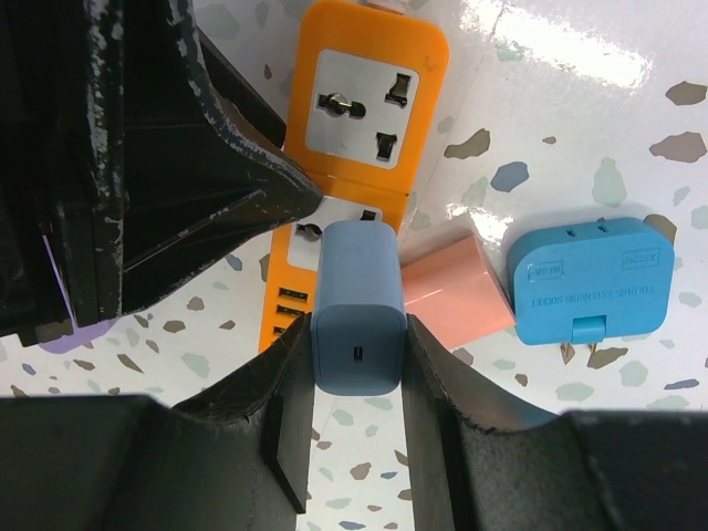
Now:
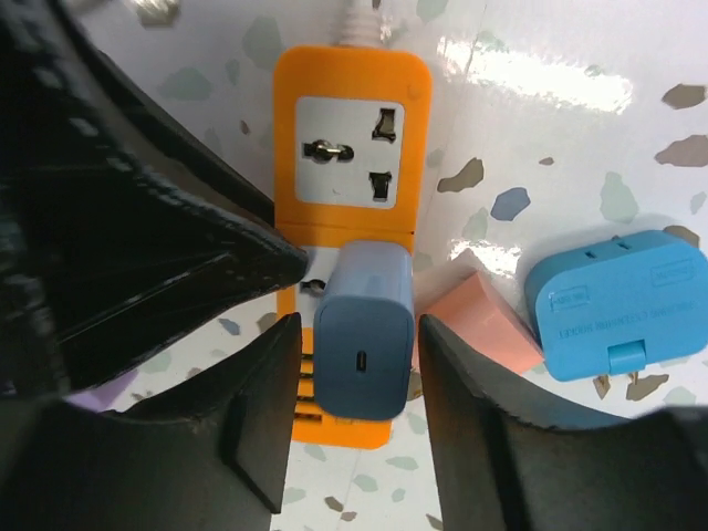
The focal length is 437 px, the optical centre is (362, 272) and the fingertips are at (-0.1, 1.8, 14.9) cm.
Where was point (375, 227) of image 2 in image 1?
[374, 184]
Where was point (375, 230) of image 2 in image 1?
[373, 187]
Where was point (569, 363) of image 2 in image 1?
[536, 329]
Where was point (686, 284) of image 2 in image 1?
[651, 270]
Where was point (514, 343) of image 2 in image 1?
[494, 305]
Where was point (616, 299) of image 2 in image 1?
[588, 277]
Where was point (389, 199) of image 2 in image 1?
[391, 160]
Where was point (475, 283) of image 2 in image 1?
[468, 245]
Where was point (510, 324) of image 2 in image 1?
[494, 287]
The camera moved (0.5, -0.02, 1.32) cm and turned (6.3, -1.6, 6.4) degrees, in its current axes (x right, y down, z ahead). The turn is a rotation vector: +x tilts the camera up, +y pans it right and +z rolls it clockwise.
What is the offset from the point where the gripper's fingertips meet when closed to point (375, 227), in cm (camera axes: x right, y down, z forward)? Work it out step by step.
Same point in image 1: (374, 184)
Lens distortion: small
Corrected for the turn = (374, 184) rotated by (-6.3, 1.6, -6.4) degrees = (379, 232)
Shift in y = 232 − 227 = 5 px, too small to triangulate
Depth by eye ≈ 14.7 cm
Right of the camera = (x − centre x) × depth ÷ focal length = (375 − 362) × 14.7 ÷ 437 = 0.4 cm
Down from the camera = (y − centre y) × depth ÷ focal length = (227 − 272) × 14.7 ÷ 437 = -1.5 cm
Offset = (right, down, depth) − fingertips = (0.4, -1.5, 14.7) − (-0.1, 1.8, 14.9) = (0.5, -3.3, -0.2) cm
Between the fingers? no
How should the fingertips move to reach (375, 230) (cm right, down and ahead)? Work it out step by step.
Same point in image 1: (373, 187)
Lens distortion: small
Corrected for the turn = (373, 187) rotated by (-6.3, 1.6, -6.4) degrees = (378, 235)
Shift in y = 235 − 230 = 5 px, too small to triangulate
Depth by eye ≈ 14.8 cm
Right of the camera = (x − centre x) × depth ÷ focal length = (375 − 362) × 14.8 ÷ 437 = 0.4 cm
Down from the camera = (y − centre y) × depth ÷ focal length = (230 − 272) × 14.8 ÷ 437 = -1.4 cm
Offset = (right, down, depth) − fingertips = (0.4, -1.4, 14.8) − (-0.1, 1.8, 14.9) = (0.5, -3.2, -0.1) cm
Between the fingers? no
